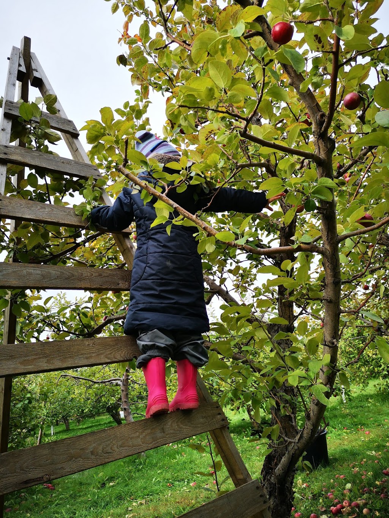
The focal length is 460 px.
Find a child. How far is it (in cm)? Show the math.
Position in the image: (169, 278)
Edges: (167, 411), (171, 145)
Size in pixels = sqrt((171 - 167)^2 + (411 - 145)^2) = 266 px
True size ≈ 86.8 cm
Distance from the camera = focal length * true size / size in pixels = 460 * 86.8 / 266 = 150.1 cm
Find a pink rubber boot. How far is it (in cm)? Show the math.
Position in the image: (156, 387)
Edges: (154, 358), (157, 414)
Size in pixels = sqrt((157 - 154)^2 + (414 - 358)^2) = 56 px
True size ≈ 16.9 cm
Distance from the camera = focal length * true size / size in pixels = 460 * 16.9 / 56 = 138.8 cm
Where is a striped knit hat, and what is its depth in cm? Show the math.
Position in the image: (153, 145)
Edges: (135, 136), (180, 154)
Size in pixels = sqrt((180 - 135)^2 + (154 - 136)^2) = 48 px
True size ≈ 18.0 cm
Distance from the camera = focal length * true size / size in pixels = 460 * 18.0 / 48 = 172.5 cm
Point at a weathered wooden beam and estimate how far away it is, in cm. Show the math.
Position in the image: (84, 158)
Edges: (31, 54), (130, 266)
Size in pixels = sqrt((130 - 31)^2 + (266 - 54)^2) = 234 px
True size ≈ 97.7 cm
Distance from the camera = focal length * true size / size in pixels = 460 * 97.7 / 234 = 192.1 cm
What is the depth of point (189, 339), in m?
1.477
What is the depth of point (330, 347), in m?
1.318
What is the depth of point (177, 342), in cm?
147.7
